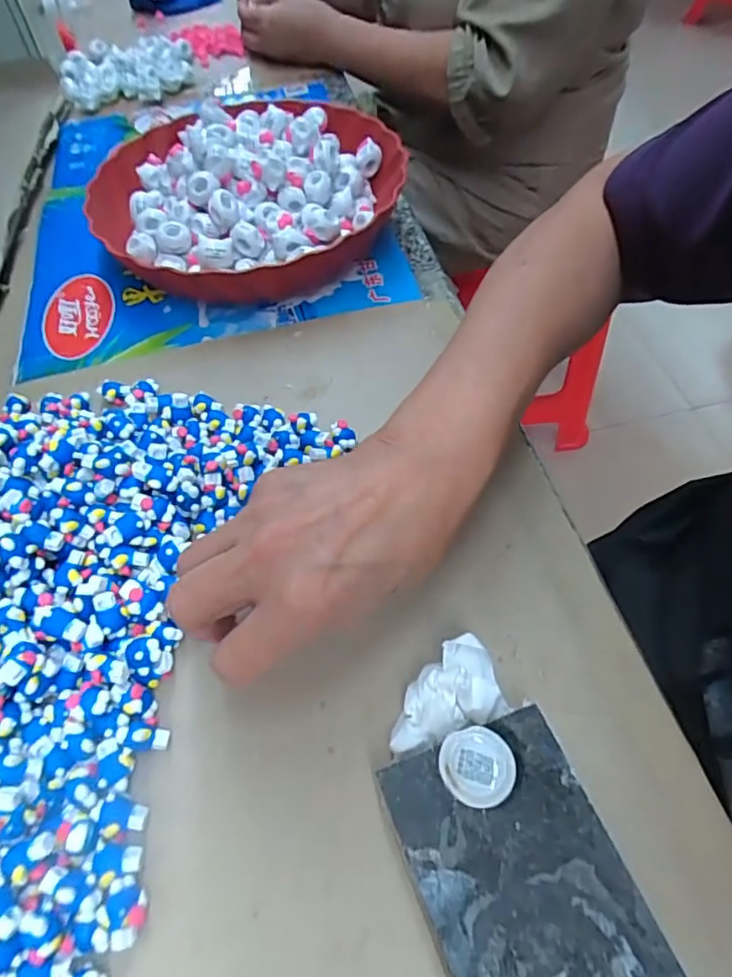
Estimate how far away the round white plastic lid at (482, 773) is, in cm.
22.4
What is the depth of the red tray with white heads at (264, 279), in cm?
45.4
